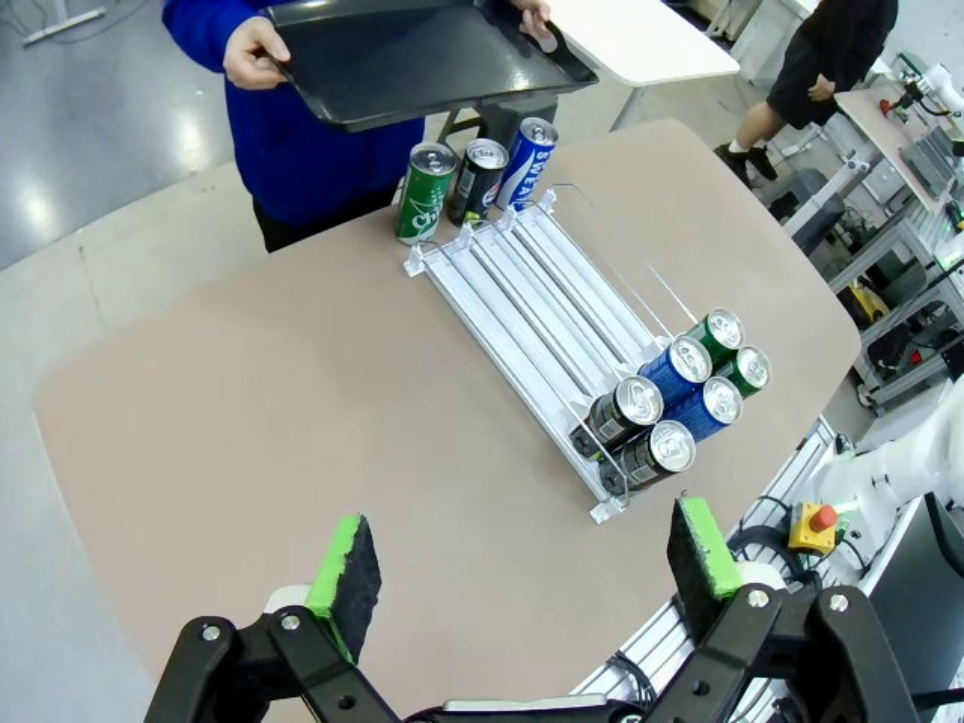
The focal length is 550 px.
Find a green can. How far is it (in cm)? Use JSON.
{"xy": [433, 161], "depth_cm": 56.3}
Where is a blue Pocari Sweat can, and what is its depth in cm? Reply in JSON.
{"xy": [714, 407], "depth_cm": 51.1}
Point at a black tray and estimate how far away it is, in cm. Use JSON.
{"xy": [372, 64], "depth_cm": 57.9}
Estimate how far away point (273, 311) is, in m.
0.582
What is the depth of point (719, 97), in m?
2.793
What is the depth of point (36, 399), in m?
0.460
